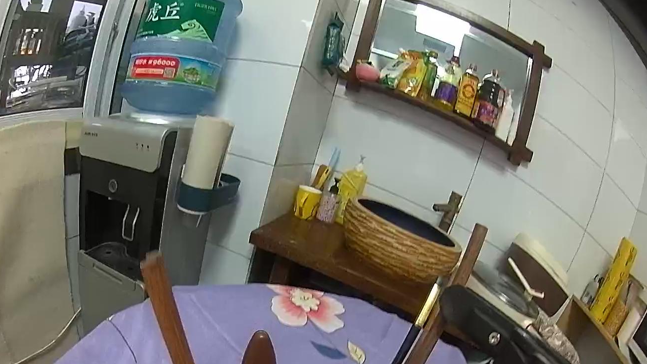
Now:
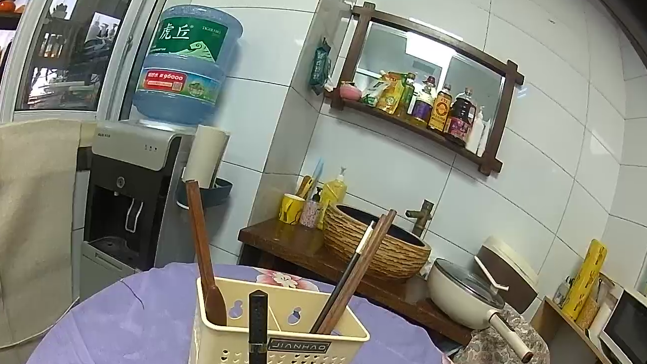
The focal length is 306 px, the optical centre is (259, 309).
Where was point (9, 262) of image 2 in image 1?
out of view
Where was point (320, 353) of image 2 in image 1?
out of view
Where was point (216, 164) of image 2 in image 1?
[220, 158]
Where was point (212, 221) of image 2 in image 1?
[218, 224]
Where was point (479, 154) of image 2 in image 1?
[509, 142]
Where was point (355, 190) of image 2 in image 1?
[376, 180]
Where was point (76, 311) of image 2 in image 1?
out of view
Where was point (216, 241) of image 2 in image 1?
[225, 243]
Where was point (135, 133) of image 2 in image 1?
[125, 130]
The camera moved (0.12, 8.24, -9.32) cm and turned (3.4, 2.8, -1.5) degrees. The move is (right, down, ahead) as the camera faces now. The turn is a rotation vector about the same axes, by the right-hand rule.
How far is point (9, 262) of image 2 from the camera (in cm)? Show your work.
In image 1: out of view, so can't triangulate
Depth ≈ 67.1 cm
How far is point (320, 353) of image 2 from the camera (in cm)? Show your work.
In image 1: out of view, so can't triangulate
Depth ≈ 24.3 cm
